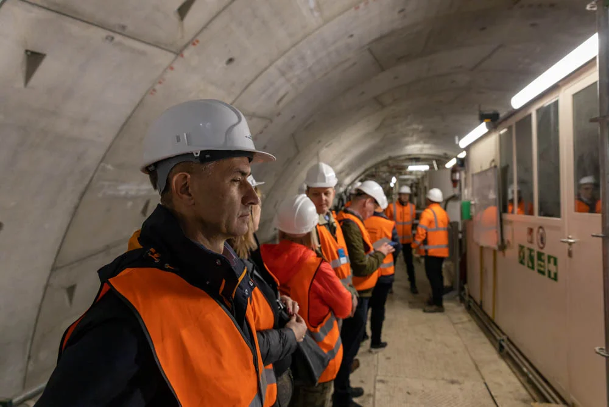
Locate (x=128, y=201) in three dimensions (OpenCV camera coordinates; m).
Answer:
(-1.26, -0.02, 2.85)

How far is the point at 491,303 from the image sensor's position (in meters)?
5.24

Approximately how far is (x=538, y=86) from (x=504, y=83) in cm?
322

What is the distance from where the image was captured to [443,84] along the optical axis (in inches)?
250

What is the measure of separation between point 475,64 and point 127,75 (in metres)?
4.79

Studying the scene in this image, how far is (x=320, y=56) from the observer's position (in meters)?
3.76

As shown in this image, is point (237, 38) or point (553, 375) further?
point (553, 375)

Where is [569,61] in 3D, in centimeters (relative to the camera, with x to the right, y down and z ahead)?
(181, -97, 272)

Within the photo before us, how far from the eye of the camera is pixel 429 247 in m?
6.27

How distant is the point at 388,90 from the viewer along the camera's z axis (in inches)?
241

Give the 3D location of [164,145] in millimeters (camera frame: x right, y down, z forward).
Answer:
(-430, -177, 1217)

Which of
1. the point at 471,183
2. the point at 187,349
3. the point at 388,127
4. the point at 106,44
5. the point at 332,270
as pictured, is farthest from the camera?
the point at 388,127

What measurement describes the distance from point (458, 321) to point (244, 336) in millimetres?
5460

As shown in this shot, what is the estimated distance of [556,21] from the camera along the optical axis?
3918 millimetres

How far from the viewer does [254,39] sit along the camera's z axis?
2.85 meters

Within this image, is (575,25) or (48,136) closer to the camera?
(48,136)

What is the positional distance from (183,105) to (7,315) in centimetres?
173

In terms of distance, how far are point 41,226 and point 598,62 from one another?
3065mm

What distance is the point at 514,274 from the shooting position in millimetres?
4352

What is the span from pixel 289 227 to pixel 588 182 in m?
2.13

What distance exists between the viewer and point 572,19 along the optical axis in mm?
3836

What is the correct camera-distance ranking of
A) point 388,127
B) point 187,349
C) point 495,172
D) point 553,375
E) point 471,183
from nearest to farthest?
point 187,349 → point 553,375 → point 495,172 → point 471,183 → point 388,127

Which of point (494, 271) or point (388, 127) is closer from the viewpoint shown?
point (494, 271)
